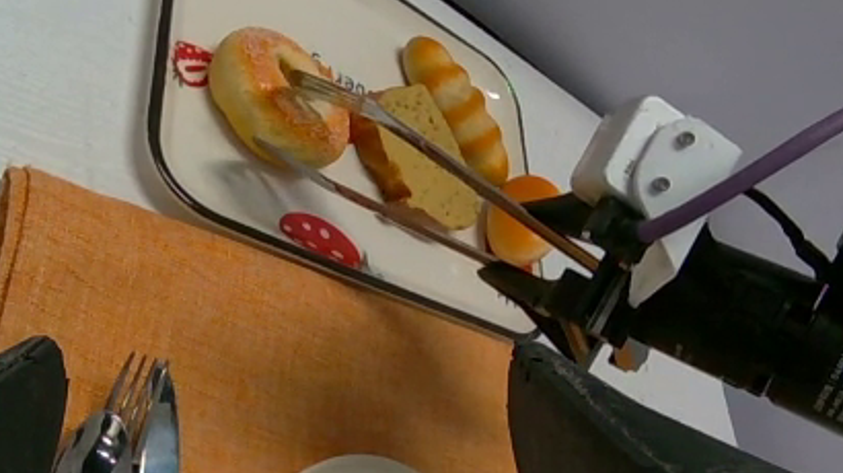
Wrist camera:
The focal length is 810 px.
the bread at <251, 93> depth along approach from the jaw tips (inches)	11.1
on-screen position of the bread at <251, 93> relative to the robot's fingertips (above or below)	above
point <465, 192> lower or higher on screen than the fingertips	higher
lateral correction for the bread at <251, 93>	left
